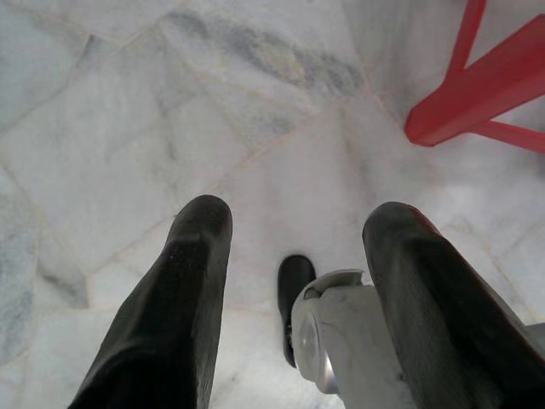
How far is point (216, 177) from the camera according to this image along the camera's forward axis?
2.120 ft

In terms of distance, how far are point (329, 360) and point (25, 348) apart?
0.662m

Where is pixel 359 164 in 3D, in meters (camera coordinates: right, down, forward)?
(0.159, -0.078, 0.647)

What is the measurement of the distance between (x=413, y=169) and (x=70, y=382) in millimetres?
746

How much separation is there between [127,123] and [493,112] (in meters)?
0.610

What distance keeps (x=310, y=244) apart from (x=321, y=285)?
33.8 centimetres

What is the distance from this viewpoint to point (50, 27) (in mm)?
651

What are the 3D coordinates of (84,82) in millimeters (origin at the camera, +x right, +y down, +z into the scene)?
(-362, -235, 651)

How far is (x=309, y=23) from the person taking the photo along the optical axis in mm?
655

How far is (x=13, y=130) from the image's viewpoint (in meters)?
0.648

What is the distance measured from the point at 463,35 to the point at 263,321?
0.590 meters

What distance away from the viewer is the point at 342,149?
2.125ft

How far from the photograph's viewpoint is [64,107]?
650mm

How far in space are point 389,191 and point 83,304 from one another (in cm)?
60.9

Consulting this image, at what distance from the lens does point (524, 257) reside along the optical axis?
650mm

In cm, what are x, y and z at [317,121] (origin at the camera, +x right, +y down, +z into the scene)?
(7.9, -15.9, 64.9)

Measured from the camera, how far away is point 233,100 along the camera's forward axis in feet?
2.132

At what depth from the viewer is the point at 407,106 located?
0.652 meters
